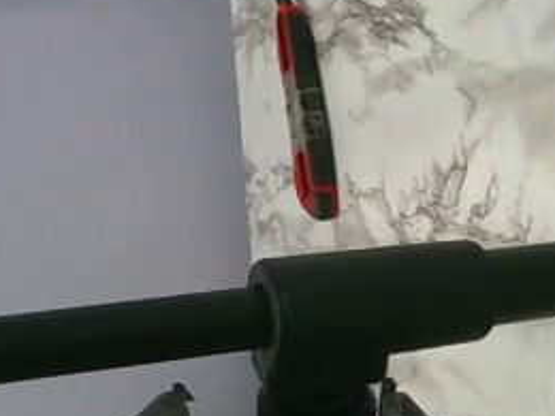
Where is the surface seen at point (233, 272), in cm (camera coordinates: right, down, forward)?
(-4.1, 6.1, 79.5)

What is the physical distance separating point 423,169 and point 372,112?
6.7 cm

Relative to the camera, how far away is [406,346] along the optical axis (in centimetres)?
13.8

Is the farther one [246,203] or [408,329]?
[246,203]

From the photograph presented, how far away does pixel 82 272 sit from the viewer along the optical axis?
75.7 centimetres

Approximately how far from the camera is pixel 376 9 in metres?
0.462

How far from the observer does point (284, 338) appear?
0.131 metres

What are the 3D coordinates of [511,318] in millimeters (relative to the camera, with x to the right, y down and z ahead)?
(42, 20, 146)

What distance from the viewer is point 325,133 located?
0.542 meters

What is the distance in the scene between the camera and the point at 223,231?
79.2 cm

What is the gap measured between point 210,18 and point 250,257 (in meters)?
0.222

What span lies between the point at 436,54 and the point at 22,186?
1.496 ft

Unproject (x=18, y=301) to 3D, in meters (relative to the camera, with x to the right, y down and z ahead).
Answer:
(-0.227, 0.083, 0.742)

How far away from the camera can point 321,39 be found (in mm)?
548

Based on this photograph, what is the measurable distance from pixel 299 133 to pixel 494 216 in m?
0.207

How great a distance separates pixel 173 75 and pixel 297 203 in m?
0.227

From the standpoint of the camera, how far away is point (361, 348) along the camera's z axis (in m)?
0.135

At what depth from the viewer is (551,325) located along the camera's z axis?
1.068ft

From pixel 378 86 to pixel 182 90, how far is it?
346 millimetres
